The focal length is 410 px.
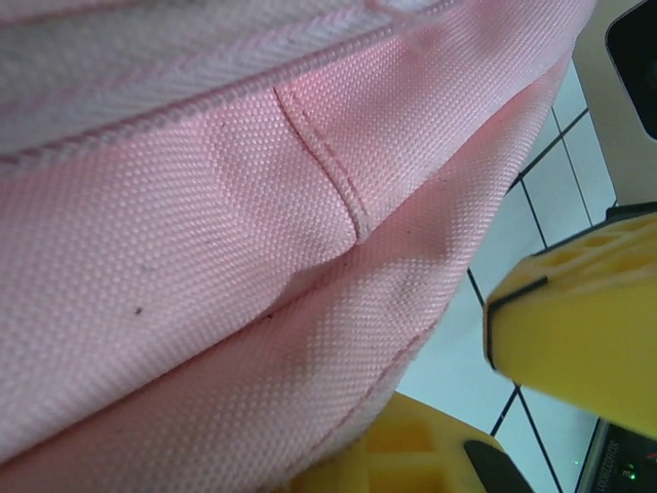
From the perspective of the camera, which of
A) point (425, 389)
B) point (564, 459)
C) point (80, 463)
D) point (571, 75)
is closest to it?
point (80, 463)

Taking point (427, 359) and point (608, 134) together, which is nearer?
point (427, 359)

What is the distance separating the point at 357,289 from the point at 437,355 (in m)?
0.152

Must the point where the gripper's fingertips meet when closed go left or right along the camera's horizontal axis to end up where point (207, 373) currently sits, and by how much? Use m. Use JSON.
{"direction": "left", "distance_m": 0.018}

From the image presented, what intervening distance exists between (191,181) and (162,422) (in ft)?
0.111

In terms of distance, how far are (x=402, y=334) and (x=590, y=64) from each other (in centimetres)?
46.9

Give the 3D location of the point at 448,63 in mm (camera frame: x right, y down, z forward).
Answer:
(22, -33, 73)

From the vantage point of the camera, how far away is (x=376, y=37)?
68 millimetres

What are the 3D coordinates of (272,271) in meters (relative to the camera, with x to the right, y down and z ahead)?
(-0.008, 0.004, 0.063)

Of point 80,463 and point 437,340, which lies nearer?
point 80,463

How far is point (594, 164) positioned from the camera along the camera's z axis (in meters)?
0.389

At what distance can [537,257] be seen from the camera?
0.109 m

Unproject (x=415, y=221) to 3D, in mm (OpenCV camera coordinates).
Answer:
(15, -5, 71)

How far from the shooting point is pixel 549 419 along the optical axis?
0.866ft

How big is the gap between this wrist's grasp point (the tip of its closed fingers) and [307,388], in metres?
0.041

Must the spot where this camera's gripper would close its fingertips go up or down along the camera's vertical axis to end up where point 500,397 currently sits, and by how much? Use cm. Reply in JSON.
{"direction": "down", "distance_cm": 5.1}

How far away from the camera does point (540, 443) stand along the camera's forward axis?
252mm

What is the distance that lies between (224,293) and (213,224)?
1.1cm

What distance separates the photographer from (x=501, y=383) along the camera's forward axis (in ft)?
0.761

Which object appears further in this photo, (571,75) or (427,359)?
(571,75)

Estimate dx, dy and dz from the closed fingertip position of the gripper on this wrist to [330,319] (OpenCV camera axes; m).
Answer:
(-0.001, -0.024, -0.034)

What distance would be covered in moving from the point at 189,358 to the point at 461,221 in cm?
5.0

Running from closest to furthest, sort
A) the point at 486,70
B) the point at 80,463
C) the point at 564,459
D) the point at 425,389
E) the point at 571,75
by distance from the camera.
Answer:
the point at 80,463
the point at 486,70
the point at 425,389
the point at 564,459
the point at 571,75

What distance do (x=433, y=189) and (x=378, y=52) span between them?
0.085 ft

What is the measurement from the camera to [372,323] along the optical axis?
0.062 m

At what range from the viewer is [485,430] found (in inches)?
8.51

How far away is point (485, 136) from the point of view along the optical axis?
0.266 ft
